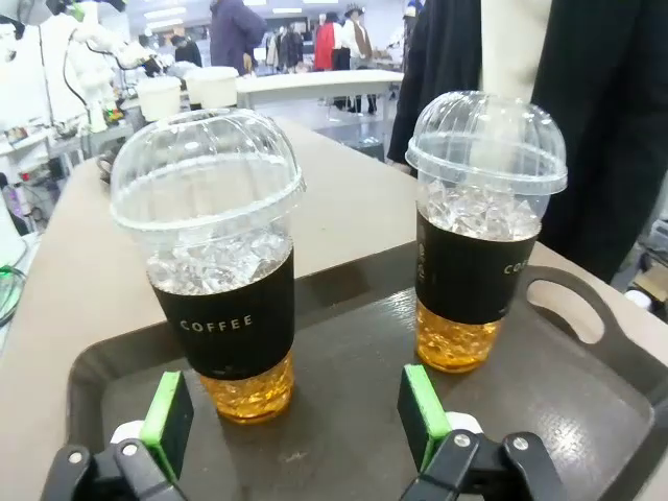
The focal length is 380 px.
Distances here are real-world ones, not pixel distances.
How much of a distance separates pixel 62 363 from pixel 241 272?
24.4cm

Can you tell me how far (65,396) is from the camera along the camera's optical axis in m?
0.236

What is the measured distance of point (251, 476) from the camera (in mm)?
192

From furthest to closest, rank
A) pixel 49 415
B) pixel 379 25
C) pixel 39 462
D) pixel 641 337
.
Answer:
pixel 379 25 > pixel 641 337 > pixel 49 415 > pixel 39 462

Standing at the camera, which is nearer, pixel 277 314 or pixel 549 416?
pixel 277 314

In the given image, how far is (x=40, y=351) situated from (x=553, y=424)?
43.4cm

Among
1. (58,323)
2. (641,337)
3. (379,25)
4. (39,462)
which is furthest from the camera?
(379,25)

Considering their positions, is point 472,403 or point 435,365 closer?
point 472,403

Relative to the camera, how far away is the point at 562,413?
211 millimetres

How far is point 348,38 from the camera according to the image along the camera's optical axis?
479.4cm

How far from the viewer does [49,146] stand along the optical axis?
197.5 centimetres

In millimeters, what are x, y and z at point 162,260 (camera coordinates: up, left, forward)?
(0, 72, 148)

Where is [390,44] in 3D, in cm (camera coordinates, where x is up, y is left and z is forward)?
(394.1, -102.6, 607.2)

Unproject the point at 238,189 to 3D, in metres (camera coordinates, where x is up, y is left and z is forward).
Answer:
(0.029, 0.039, 0.147)

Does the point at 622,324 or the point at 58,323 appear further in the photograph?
the point at 58,323

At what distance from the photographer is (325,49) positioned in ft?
17.426

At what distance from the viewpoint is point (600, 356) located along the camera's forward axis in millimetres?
245

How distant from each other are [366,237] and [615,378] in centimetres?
29.5

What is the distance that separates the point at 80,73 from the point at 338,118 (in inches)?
142.22

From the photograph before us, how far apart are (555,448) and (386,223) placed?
1.042ft

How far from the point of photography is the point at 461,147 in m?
0.173

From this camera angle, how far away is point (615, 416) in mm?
199

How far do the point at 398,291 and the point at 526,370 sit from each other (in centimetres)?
13.3
